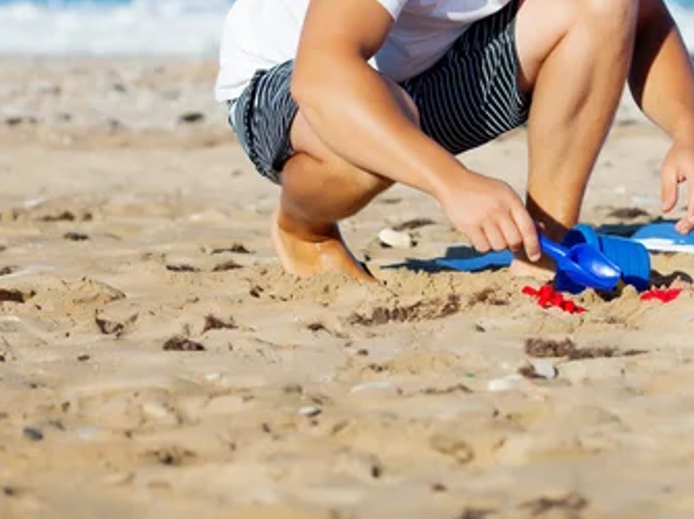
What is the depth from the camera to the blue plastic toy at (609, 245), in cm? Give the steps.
Edge pixels: (556, 270), (651, 270)
Real span across the view ≈ 22.0 cm
Span in the image = 651 - 556 = 95 px
Focal length ≈ 3170 px
Distance from the camera = focal length × real span / span in the image = 3170 × 22.0 / 95 = 734.1 cm
